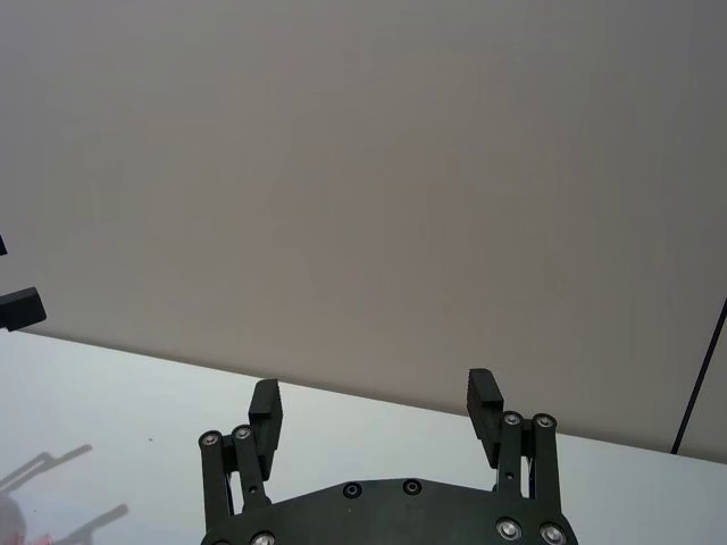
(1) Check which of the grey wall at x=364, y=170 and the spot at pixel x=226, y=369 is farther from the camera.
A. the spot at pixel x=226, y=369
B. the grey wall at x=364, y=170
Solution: A. the spot at pixel x=226, y=369
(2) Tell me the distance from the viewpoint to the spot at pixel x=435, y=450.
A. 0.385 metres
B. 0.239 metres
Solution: A. 0.385 metres
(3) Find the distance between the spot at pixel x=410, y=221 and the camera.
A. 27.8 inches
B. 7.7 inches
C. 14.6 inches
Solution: C. 14.6 inches
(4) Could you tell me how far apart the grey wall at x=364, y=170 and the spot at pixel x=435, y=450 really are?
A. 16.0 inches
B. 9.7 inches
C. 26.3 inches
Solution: B. 9.7 inches
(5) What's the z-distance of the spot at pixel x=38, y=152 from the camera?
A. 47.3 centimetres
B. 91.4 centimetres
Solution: A. 47.3 centimetres
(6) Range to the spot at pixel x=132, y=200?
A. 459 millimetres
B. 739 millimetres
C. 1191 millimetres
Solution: A. 459 millimetres
